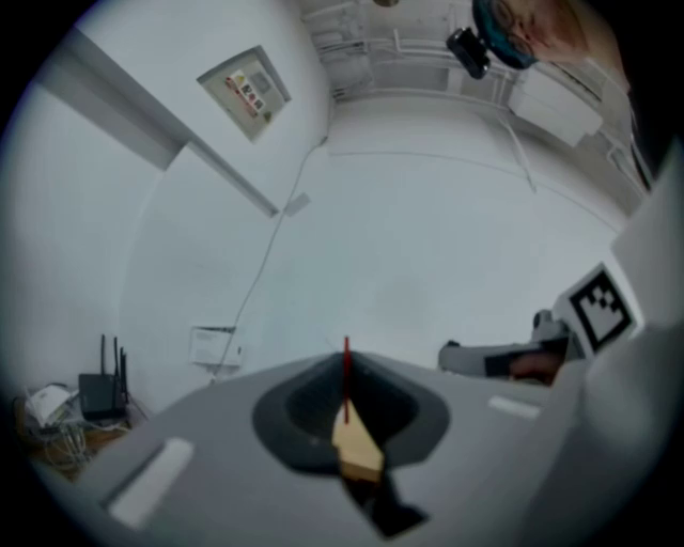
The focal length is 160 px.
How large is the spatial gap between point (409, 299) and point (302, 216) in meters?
0.861

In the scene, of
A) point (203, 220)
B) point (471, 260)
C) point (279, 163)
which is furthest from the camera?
point (279, 163)

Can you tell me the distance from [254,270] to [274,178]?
23.10 inches

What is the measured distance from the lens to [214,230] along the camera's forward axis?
649mm

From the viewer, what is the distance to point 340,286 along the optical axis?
2.864 ft

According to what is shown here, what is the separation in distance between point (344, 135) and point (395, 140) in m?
0.479

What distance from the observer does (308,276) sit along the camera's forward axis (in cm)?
94.0

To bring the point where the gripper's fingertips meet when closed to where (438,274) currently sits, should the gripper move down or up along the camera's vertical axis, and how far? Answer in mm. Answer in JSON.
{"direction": "up", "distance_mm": 48}

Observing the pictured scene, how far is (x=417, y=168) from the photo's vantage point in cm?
93.4

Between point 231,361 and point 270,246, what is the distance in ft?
2.443

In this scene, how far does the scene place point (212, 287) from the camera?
68.6cm

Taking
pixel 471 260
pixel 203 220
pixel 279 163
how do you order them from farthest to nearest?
pixel 279 163 > pixel 471 260 > pixel 203 220

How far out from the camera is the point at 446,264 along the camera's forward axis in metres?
0.752

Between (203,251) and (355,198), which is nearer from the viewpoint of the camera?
(203,251)

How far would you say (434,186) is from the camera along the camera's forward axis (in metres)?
0.872

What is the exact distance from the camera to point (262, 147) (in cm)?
72.4

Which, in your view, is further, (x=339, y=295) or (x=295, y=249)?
(x=295, y=249)

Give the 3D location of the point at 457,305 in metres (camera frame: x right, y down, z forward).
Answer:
(0.566, 0.158, 0.692)

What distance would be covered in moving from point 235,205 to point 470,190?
1.392 m

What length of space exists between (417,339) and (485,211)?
858mm

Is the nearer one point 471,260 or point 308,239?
point 471,260

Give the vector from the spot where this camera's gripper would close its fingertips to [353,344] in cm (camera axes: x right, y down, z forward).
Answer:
(4.3, 31.2, 67.0)

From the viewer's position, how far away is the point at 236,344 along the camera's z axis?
74.9 centimetres

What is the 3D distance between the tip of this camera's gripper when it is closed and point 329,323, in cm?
76.4

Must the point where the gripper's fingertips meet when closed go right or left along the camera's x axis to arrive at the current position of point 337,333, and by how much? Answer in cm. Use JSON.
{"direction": "left", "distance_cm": 3.9}

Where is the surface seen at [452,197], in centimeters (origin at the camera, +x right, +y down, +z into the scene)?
(67.0, -46.6, 82.4)

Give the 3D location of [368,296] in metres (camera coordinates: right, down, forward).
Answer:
(0.129, 0.121, 0.822)
